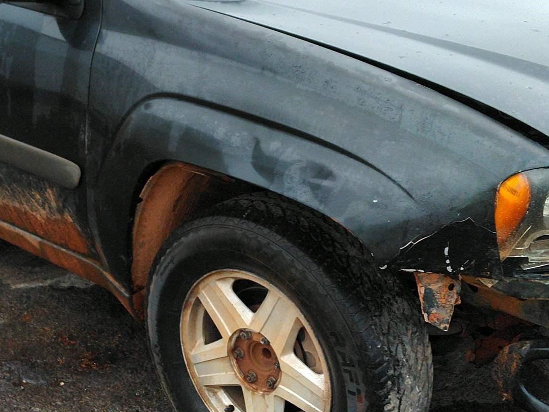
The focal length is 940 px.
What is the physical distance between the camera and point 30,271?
151 inches

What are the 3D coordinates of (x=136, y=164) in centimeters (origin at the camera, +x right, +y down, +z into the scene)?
(-37, -11, 250)

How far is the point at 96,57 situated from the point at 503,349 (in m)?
1.33

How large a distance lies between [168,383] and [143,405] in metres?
0.32

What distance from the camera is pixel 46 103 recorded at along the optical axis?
2725 mm

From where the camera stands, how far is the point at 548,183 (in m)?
1.99

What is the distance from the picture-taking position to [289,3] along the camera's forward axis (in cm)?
255

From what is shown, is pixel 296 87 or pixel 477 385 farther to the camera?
pixel 477 385

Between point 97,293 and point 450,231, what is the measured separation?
2.04 meters

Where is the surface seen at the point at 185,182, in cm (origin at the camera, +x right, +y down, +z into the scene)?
(-25, -6, 258)

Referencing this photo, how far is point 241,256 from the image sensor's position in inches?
91.3

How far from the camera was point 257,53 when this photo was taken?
2.27 m

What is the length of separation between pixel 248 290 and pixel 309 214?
1.17 ft

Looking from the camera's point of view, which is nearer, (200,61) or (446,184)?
(446,184)

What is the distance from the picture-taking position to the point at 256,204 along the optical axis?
2333 mm

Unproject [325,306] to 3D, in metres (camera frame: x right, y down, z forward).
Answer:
(0.12, 0.23, 2.19)

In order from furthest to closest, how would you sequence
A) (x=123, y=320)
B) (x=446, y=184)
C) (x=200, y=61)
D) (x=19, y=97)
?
(x=123, y=320)
(x=19, y=97)
(x=200, y=61)
(x=446, y=184)

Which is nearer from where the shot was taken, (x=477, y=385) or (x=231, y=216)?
(x=231, y=216)

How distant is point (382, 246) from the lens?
6.66 feet

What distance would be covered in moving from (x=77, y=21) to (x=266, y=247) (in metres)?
0.91

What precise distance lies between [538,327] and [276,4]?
3.52 feet

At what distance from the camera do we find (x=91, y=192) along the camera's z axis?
106 inches

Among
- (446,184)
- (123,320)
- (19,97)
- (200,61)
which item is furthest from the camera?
(123,320)
